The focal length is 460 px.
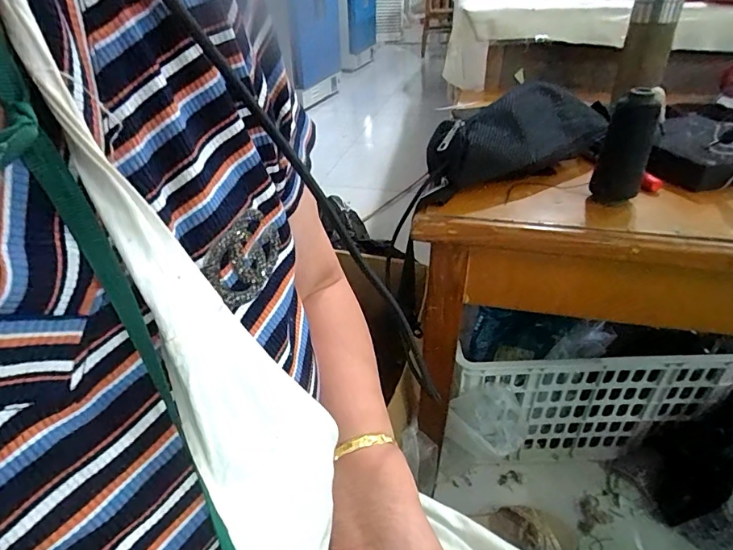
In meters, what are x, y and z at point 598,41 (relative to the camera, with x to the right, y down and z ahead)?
(0.512, -0.514, 1.018)

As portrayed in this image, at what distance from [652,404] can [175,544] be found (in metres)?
0.868

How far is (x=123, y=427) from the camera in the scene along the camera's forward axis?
0.155m

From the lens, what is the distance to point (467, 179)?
48.6cm

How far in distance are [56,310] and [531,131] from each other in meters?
0.522

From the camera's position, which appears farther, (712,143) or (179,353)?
(712,143)

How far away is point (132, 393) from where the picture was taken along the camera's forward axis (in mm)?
159

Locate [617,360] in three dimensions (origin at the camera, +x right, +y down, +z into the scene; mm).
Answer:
(406, 138, 735)

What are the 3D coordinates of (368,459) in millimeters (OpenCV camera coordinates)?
(2, 118, 289)

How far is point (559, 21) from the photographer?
3.834 feet

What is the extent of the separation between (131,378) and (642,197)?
52.9 centimetres

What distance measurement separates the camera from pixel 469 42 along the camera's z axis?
93.5 centimetres

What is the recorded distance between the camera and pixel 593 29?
1.045 meters

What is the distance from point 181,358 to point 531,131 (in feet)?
1.640

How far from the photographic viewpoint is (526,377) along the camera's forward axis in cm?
75.6

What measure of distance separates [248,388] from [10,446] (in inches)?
2.99

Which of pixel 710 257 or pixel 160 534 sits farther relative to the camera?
pixel 710 257

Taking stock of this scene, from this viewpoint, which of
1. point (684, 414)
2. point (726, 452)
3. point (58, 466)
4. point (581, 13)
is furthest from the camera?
point (581, 13)

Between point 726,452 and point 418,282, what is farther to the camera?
point 726,452

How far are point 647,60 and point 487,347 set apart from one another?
20.78 inches

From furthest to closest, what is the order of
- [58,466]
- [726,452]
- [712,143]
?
[726,452] → [712,143] → [58,466]

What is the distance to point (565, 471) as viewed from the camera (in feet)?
2.782

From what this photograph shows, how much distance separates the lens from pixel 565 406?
80.9cm
